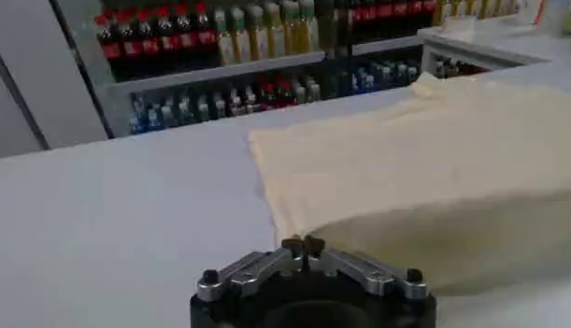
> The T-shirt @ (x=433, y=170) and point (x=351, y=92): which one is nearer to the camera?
the T-shirt @ (x=433, y=170)
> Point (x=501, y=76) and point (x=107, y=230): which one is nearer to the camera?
point (x=107, y=230)
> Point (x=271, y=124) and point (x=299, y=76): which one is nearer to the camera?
point (x=271, y=124)
